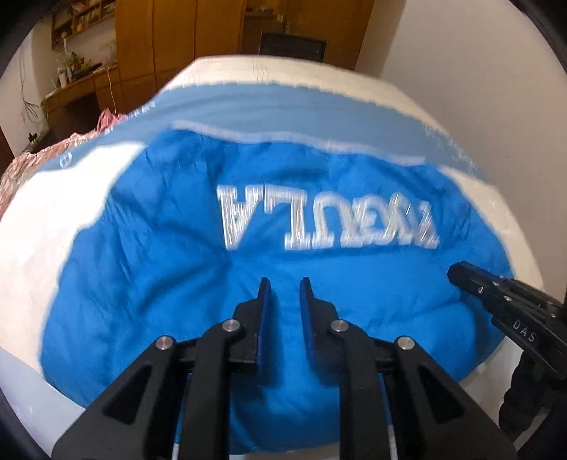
Operator: Depth estimate for the white bedcover near (248,113), please.
Robot: Approximately 35.2 cm
